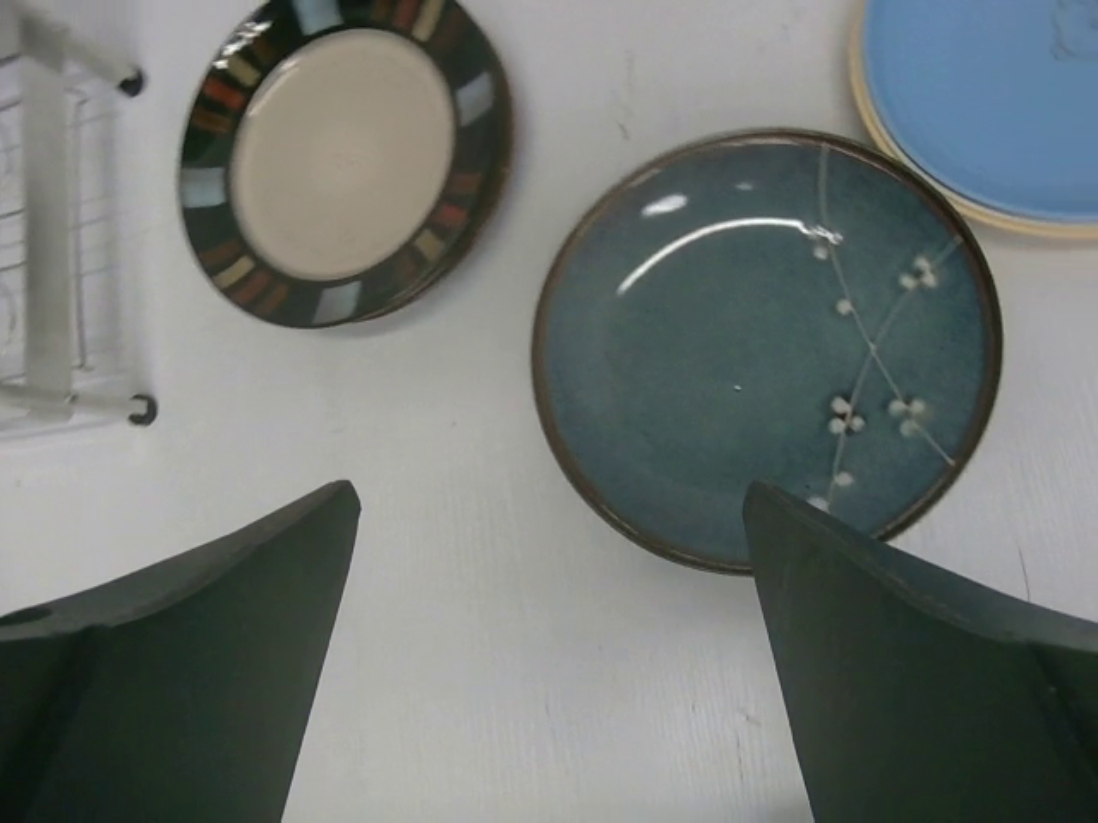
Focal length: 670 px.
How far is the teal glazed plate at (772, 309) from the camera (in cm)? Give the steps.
Real span ~ 21.9 cm
Opposite edges: (538, 403), (994, 290)
Apparent span = sqrt((994 - 538)**2 + (403 - 290)**2) = 470 px
Depth = focal length * real span / apparent span = 670 * 21.9 / 470 = 31.2 cm
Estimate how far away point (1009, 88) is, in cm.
31.4
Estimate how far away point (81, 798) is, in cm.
6.8
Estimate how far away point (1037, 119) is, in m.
0.309
